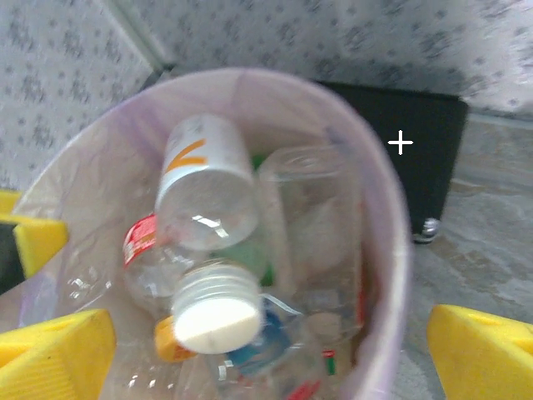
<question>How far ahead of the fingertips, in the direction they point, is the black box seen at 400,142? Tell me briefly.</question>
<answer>Around 35.2 centimeters to go.</answer>
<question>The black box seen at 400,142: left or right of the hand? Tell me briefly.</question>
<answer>Hmm, right.</answer>
